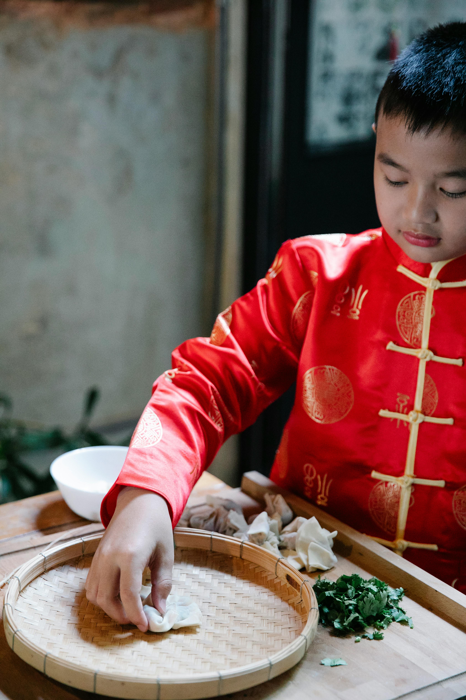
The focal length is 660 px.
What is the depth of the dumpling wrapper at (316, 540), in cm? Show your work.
Edge pixels: (314, 516), (314, 571)
Physical span ≈ 7.4 cm
Span in pixels = 571 - 516 = 55 px
Distance from the camera = focal length · physical span / span in pixels = 660 · 7.4 / 55 = 88.8 cm
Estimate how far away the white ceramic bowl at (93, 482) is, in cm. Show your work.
Edge pixels: (49, 469), (121, 469)
Physical span ≈ 12.8 cm
Span in pixels = 121 - 49 = 72 px
Distance from the camera = focal length · physical span / span in pixels = 660 · 12.8 / 72 = 117.3 cm
